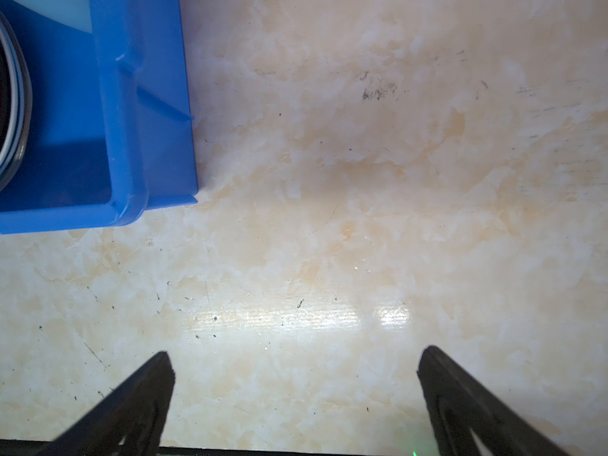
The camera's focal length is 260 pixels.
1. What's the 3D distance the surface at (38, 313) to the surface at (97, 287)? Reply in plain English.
The segment joining the surface at (38, 313) and the surface at (97, 287) has a length of 77 mm.
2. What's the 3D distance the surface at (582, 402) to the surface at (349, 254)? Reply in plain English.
The segment joining the surface at (582, 402) and the surface at (349, 254) has a length of 210 mm.
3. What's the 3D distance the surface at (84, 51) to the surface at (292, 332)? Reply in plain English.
The segment joining the surface at (84, 51) and the surface at (292, 332) has a length of 306 mm.
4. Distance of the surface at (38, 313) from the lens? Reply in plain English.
The camera is separated from the surface at (38, 313) by 260 mm.
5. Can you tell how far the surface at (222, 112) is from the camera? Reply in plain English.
By my estimate, the surface at (222, 112) is 217 mm from the camera.
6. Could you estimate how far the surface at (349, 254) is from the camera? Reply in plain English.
The camera sees the surface at (349, 254) at a depth of 220 mm.
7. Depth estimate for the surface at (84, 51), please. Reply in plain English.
The depth of the surface at (84, 51) is 223 mm.
